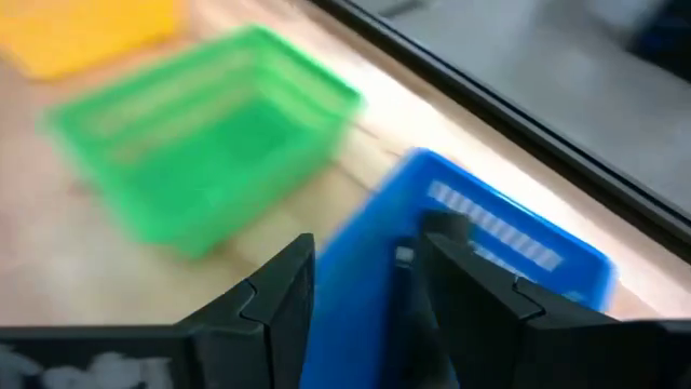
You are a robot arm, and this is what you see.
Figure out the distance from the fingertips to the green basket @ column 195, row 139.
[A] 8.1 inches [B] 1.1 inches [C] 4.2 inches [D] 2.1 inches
[A] 8.1 inches

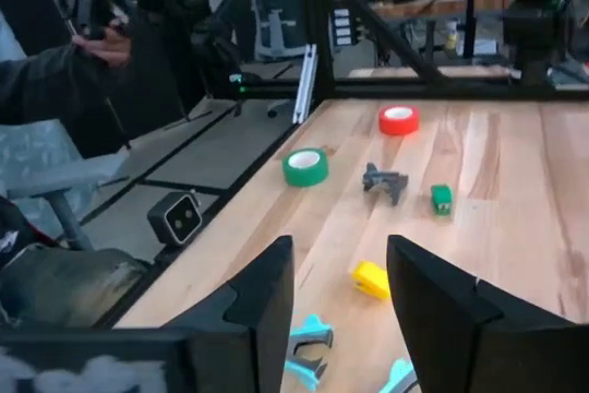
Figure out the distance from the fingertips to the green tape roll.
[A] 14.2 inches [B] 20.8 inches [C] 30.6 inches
[A] 14.2 inches

